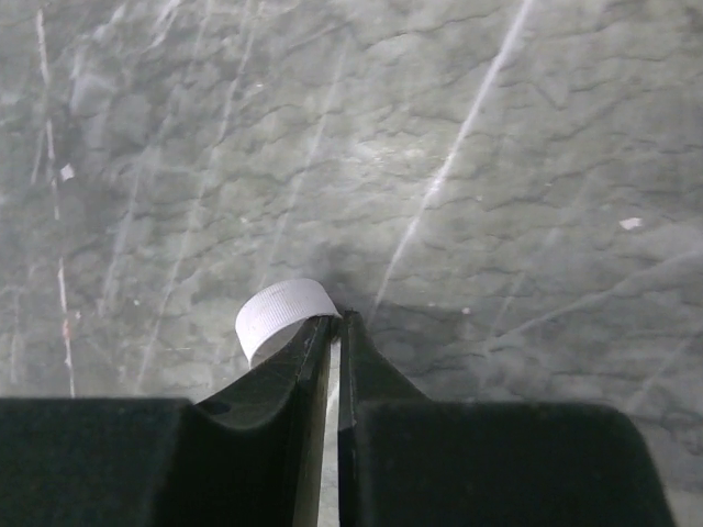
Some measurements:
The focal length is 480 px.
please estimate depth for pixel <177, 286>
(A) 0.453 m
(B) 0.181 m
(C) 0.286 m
(B) 0.181 m
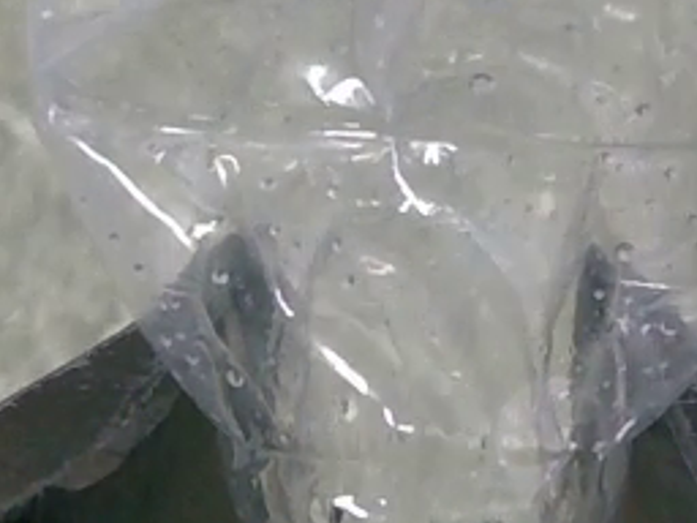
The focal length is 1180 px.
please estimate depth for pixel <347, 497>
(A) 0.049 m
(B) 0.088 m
(B) 0.088 m
